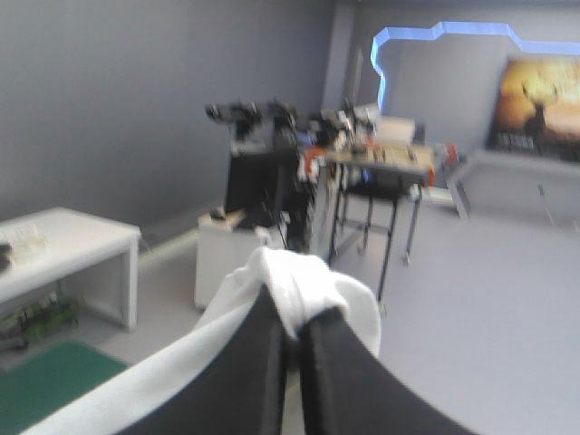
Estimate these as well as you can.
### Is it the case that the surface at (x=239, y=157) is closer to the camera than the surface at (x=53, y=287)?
Yes.

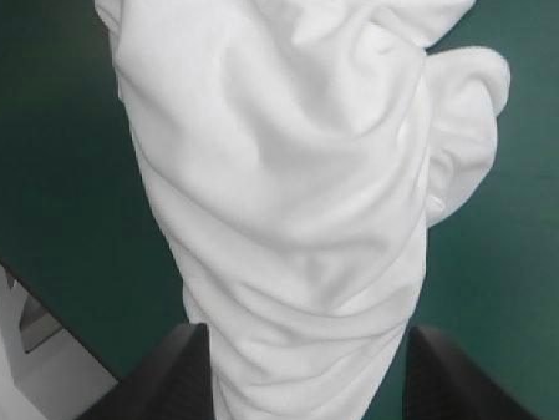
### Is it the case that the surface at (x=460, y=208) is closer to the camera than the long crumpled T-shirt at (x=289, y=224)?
No.

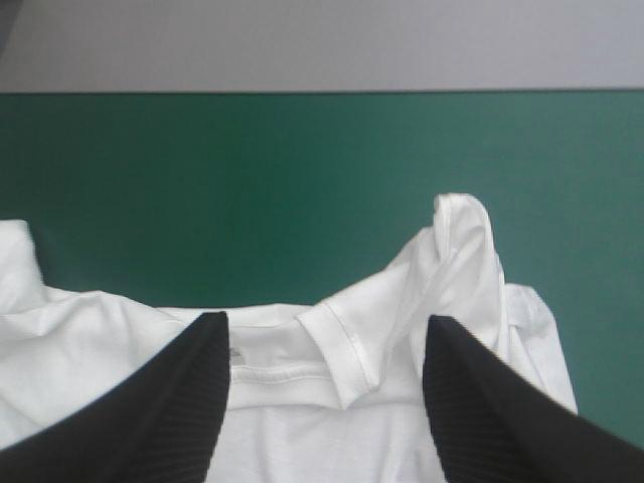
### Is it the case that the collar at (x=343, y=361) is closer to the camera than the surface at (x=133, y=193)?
Yes.

